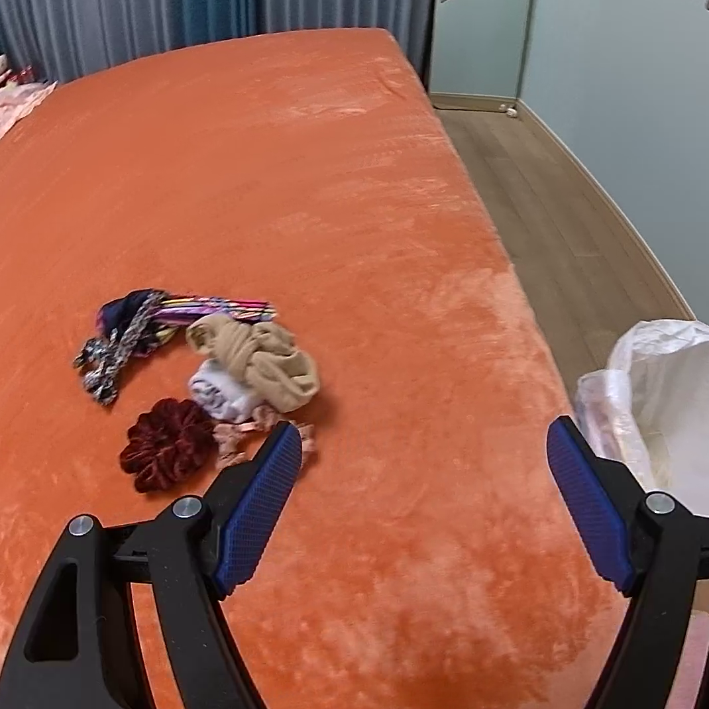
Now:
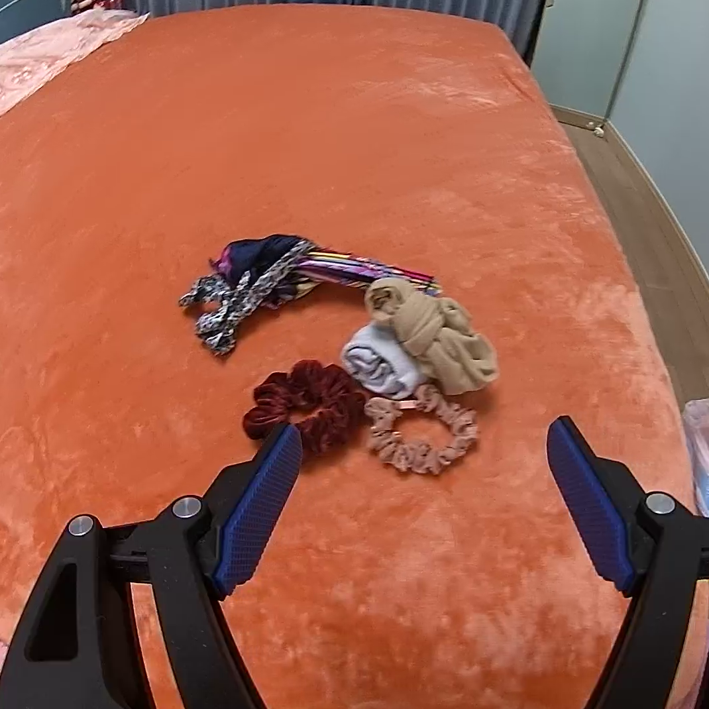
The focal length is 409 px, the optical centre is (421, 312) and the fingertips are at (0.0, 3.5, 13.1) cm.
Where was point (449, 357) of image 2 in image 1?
[266, 378]
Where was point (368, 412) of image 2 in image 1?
[216, 438]
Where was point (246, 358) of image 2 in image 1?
[126, 405]
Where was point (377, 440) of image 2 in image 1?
[223, 462]
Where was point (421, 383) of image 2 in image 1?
[256, 405]
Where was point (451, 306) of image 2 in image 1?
[264, 330]
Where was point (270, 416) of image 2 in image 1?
[137, 452]
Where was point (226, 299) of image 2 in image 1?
[103, 356]
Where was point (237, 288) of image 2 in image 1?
[109, 345]
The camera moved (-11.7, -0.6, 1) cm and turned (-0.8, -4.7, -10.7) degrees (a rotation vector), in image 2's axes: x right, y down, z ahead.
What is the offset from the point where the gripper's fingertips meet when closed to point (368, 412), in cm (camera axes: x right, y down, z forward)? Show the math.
In image 1: (216, 438)
Lens distortion: too large to triangulate
Depth by eye ≈ 28.8 cm
Right of the camera ≈ -3.8 cm
Down from the camera ≈ 7.2 cm
From the fingertips = (right, down, depth) − fingertips = (-3.8, 7.2, 28.8) − (0.0, 3.5, 13.1) = (-3.8, 3.7, 15.7) cm
Is that point where the fingertips would close? no
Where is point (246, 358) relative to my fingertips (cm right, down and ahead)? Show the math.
In image 1: (126, 405)
Lens distortion: too large to triangulate
Depth by eye ≈ 31.3 cm
Right of the camera ≈ -14.5 cm
Down from the camera ≈ 3.8 cm
From the fingertips = (right, down, depth) − fingertips = (-14.5, 3.8, 31.3) − (0.0, 3.5, 13.1) = (-14.5, 0.3, 18.2) cm
Is that point where the fingertips would close? no
